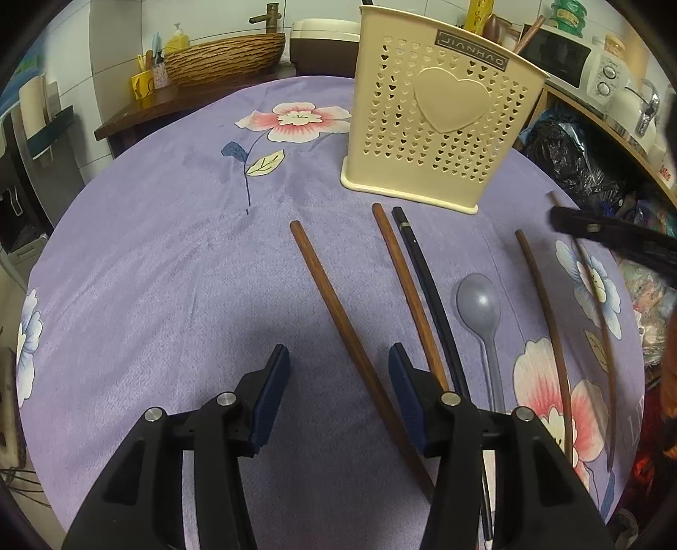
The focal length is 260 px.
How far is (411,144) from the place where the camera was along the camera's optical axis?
0.564ft

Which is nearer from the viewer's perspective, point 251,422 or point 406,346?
point 251,422

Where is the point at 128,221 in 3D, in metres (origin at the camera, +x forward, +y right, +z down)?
(0.167, -0.184, -0.055)

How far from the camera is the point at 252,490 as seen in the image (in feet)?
0.28

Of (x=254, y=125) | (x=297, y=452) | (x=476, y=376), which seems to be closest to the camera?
(x=297, y=452)

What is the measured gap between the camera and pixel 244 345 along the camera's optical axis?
0.412ft

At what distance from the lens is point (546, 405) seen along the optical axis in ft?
0.39

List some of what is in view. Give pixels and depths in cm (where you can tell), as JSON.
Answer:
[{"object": "microwave", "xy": [562, 55]}, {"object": "wicker basket", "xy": [224, 57]}, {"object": "purple floral tablecloth", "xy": [169, 262], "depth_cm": 14.8}, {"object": "grey spoon", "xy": [480, 304], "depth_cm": 14.2}, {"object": "cream perforated utensil holder", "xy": [440, 127], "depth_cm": 15.3}, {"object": "black chopstick", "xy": [427, 287], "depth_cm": 15.6}]

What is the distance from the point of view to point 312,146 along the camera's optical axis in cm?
25.1

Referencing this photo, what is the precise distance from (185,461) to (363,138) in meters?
0.23

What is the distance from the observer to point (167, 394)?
10.3 centimetres

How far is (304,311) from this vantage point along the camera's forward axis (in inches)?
5.55

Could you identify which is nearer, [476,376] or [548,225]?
[476,376]

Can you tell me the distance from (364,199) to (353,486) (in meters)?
0.20

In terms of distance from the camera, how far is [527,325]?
0.15m

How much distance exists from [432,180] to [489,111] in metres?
0.08

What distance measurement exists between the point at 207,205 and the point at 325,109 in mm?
267

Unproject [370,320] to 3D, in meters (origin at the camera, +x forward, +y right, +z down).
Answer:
(0.143, 0.018, 0.020)
